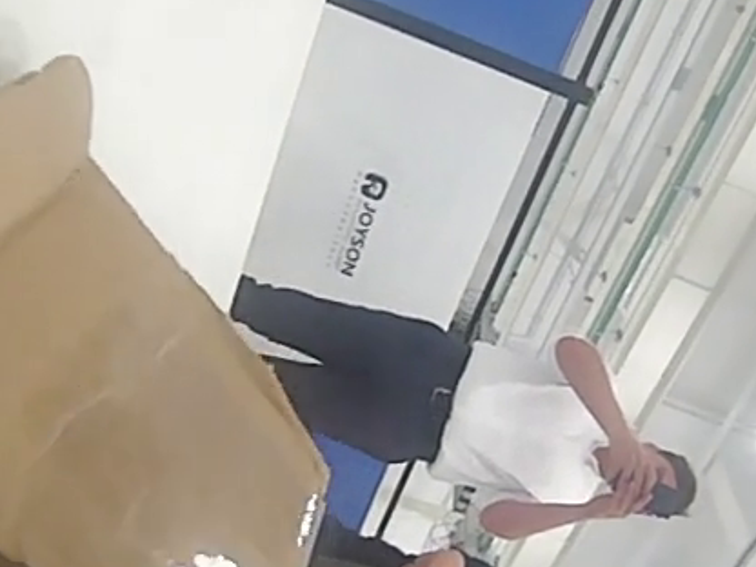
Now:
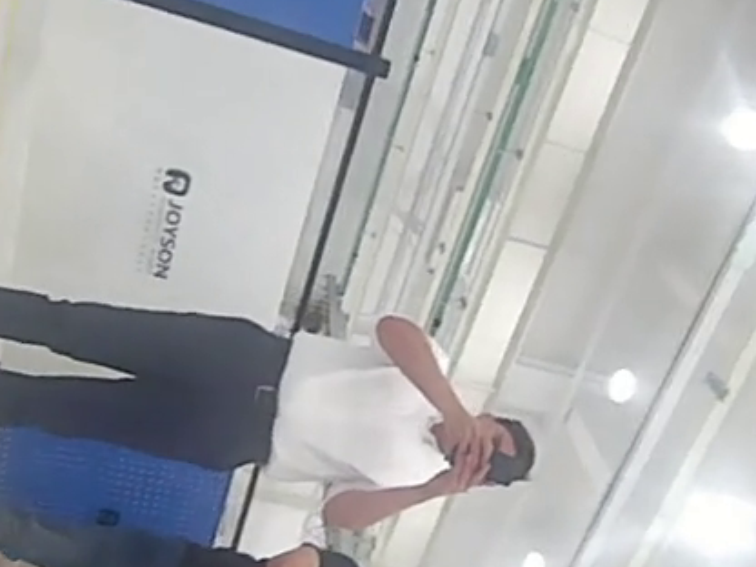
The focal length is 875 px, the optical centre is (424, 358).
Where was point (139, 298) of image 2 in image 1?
[333, 291]
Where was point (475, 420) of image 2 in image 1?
[641, 449]
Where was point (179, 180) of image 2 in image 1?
[376, 185]
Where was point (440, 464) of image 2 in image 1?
[600, 487]
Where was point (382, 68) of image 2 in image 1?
[584, 95]
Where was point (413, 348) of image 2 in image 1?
[588, 369]
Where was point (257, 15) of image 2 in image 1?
[469, 34]
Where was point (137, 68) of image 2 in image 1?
[349, 75]
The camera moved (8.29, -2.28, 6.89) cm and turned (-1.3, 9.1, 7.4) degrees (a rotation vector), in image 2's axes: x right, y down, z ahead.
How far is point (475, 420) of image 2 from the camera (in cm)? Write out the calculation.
In image 1: (641, 449)
Lens distortion: small
Corrected for the turn = (641, 449) rotated by (1.3, -9.1, -7.4) degrees = (506, 408)
Shift in x = 506 - 475 = 31 px
Pixels from centre = 506 - 424 = 82 px
Depth = (focal length × move right - pixels from centre × move ahead) / shift = (875 × 8.29 - 82 × 6.89) / 31 = (7253.75 - 564.98) / 31 = 6688.77 / 31 = 215.8 cm
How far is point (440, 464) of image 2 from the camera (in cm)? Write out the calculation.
In image 1: (600, 487)
Lens distortion: small
Corrected for the turn = (600, 487) rotated by (1.3, -9.1, -7.4) degrees = (472, 450)
Shift in x = 472 - 440 = 32 px
Pixels from centre = 472 - 424 = 48 px
Depth = (focal length × move right - pixels from centre × move ahead) / shift = (875 × 8.29 - 48 × 6.89) / 32 = (7253.75 - 330.72) / 32 = 6923.03 / 32 = 216.3 cm
